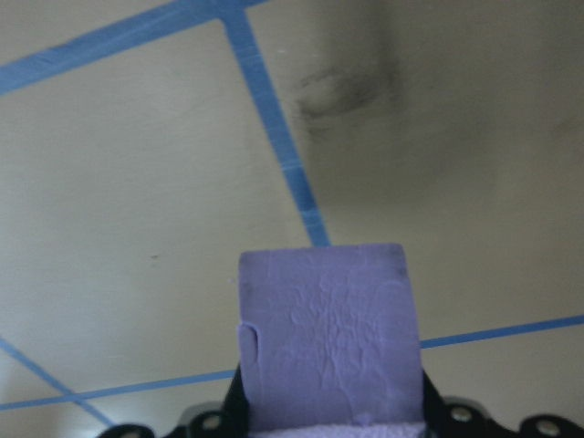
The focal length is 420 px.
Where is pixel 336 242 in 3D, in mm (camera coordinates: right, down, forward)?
(22, 13, 227)

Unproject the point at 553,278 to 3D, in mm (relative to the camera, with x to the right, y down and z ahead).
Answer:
(149, 35, 244)

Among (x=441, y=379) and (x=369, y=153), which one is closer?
(x=369, y=153)

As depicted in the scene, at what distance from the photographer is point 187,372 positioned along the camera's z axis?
318mm

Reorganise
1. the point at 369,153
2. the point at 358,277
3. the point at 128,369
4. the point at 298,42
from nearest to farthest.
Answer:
the point at 358,277
the point at 298,42
the point at 369,153
the point at 128,369

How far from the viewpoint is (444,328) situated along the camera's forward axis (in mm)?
277

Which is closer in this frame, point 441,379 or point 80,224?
point 80,224

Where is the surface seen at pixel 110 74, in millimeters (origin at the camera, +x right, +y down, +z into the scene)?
(-73, -57, 167)

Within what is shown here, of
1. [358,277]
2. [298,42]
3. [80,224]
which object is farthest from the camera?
[80,224]

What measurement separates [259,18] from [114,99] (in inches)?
2.72

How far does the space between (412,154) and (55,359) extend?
290mm

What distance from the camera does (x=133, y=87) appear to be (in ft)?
0.558

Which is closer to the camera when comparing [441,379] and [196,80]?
[196,80]

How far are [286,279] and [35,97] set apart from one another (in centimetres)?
13.1

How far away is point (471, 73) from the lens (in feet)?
0.540

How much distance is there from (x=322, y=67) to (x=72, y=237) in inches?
6.33

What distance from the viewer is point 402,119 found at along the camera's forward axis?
0.584ft

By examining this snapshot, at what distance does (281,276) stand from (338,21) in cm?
9.4

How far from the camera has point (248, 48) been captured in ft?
0.524

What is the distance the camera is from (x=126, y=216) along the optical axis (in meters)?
0.216

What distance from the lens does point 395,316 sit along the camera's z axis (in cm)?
12.9

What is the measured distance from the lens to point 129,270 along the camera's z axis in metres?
0.244
